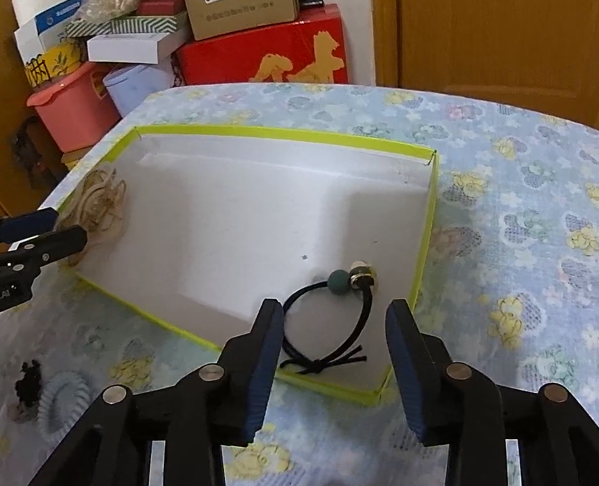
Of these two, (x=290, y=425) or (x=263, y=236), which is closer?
(x=290, y=425)

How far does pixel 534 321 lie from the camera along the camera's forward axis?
0.466 feet

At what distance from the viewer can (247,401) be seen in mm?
74

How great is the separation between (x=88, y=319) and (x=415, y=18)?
901 millimetres

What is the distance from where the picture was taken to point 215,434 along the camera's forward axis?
65mm

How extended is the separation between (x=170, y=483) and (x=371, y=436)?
0.356ft

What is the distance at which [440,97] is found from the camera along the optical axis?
0.281 metres

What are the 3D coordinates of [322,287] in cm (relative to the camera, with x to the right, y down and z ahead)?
(1.2, 2.4, 17.8)

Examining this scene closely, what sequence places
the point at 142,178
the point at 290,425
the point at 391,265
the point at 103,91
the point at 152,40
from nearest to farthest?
the point at 290,425
the point at 391,265
the point at 142,178
the point at 152,40
the point at 103,91

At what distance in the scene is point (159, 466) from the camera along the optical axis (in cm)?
13.2

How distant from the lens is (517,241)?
17.3cm

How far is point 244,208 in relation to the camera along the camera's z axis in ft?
0.755

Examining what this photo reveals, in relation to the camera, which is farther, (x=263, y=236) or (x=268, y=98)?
(x=268, y=98)

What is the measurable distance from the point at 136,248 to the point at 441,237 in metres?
0.211

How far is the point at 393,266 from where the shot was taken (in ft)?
0.592

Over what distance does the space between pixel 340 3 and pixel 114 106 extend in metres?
0.661

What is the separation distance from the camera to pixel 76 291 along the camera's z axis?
212 millimetres

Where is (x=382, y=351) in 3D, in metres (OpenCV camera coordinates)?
(0.039, 0.053, 0.151)

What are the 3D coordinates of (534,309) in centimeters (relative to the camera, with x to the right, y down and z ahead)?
(12.6, 3.8, 14.6)

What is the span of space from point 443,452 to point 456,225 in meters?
0.134

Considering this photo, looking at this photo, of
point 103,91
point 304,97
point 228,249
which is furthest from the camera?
point 103,91

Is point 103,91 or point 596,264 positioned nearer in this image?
point 596,264

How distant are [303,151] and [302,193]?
3.1cm
